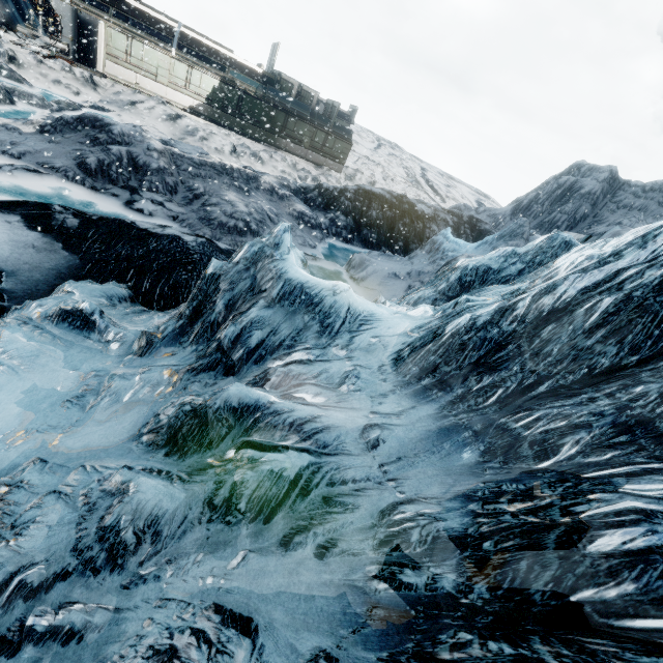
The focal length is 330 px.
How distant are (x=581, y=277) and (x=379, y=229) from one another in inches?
705

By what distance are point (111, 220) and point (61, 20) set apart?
22.6m

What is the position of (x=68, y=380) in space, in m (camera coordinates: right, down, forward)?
(-3.11, 0.58, 3.93)

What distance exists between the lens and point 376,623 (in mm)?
1478

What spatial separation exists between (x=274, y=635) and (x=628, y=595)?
144cm

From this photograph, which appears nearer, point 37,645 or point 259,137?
point 37,645

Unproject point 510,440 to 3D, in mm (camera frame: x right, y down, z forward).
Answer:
(1045, 639, 1938)

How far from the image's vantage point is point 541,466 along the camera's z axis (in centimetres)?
175

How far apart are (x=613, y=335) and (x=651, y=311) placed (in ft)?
0.70

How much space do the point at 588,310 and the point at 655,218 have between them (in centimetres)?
3459

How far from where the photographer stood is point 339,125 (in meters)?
28.6

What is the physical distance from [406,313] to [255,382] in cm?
169

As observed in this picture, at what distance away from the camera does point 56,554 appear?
2078 millimetres

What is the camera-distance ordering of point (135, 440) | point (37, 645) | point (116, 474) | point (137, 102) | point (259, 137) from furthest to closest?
point (259, 137) → point (137, 102) → point (135, 440) → point (116, 474) → point (37, 645)

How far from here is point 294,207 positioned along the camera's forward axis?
1587 cm

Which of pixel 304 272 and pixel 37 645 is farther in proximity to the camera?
pixel 304 272

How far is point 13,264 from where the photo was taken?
5977 millimetres

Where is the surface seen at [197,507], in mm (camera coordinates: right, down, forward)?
(-886, 1160, 2189)

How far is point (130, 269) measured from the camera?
6.94 meters

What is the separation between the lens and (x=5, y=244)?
619 centimetres

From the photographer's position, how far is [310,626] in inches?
61.6

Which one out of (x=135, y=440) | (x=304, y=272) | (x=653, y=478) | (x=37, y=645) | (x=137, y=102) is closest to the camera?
(x=653, y=478)

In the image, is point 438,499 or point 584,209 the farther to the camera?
point 584,209
